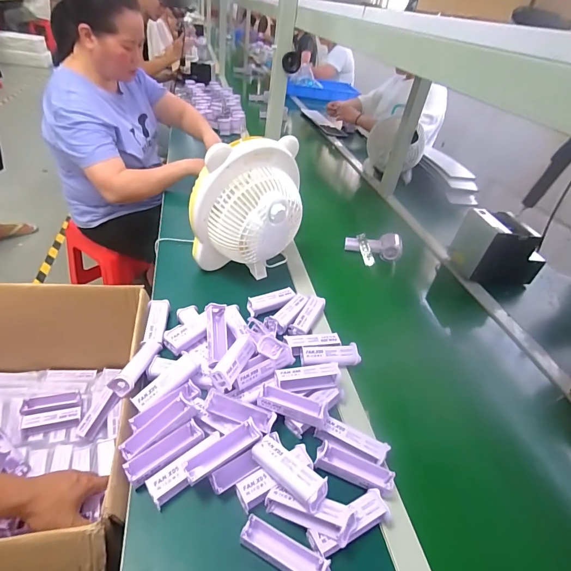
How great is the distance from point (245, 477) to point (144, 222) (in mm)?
987

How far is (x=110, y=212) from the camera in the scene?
1192 millimetres

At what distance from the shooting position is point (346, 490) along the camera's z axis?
0.468m

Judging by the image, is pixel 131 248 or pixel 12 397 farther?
pixel 131 248

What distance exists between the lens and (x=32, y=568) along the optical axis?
380mm

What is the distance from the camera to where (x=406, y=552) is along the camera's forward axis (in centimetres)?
42.4

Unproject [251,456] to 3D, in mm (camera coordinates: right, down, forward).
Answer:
(-44, 223, 463)

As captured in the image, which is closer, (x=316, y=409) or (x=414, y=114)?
(x=316, y=409)

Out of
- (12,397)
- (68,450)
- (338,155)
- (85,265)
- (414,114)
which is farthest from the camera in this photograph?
(338,155)

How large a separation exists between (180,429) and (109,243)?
0.969 meters

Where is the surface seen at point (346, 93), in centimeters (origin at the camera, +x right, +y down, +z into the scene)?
(42.0, -131.6, 243.0)

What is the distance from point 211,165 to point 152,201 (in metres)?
0.658

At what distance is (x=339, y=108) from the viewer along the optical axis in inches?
72.88

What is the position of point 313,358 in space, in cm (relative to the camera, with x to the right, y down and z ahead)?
(4.7, 12.5, 60.9)

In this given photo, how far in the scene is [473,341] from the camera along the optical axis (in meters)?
1.182

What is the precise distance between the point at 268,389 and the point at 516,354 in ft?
3.208

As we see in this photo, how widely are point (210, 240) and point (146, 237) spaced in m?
0.602

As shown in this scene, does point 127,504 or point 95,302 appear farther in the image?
point 95,302

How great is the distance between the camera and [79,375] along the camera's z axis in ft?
2.592

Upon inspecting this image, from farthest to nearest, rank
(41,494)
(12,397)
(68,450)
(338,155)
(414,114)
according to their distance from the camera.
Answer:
1. (338,155)
2. (414,114)
3. (12,397)
4. (68,450)
5. (41,494)

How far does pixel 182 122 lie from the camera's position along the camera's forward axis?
1297 millimetres

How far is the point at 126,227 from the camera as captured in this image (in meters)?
1.210

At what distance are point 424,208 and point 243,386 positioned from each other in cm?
111.1
